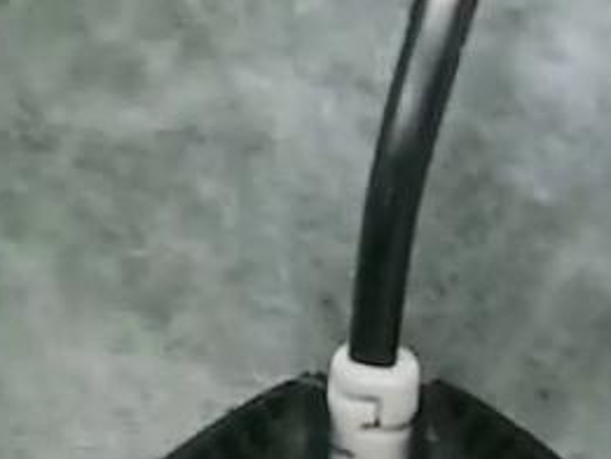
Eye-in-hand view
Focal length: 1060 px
Point x=298, y=57 is at a depth of 12 centimeters.
The camera is separated from point x=279, y=190 by 13 centimeters.
From the lens, point x=197, y=427 is about 14 centimeters away.
Relative to the camera, point x=202, y=1 sits at a depth of 12 centimeters.
In this image, the depth of point x=211, y=289 is roughly 13 centimeters.
From where the picture was taken, point x=361, y=151 is about 13 centimeters away.
In this image, the depth of point x=474, y=394 is roughly 14 centimeters.
